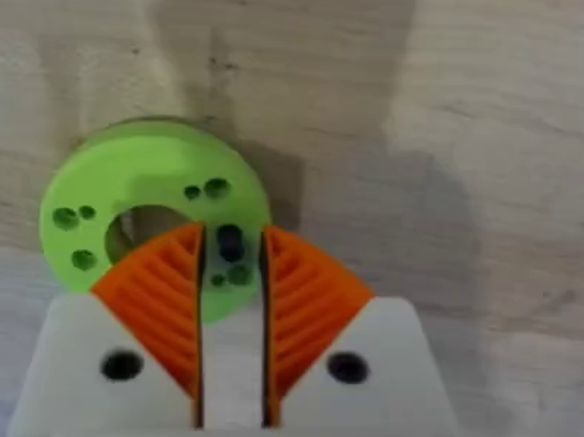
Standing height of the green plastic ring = 1.7 inches
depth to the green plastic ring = 7.3 inches
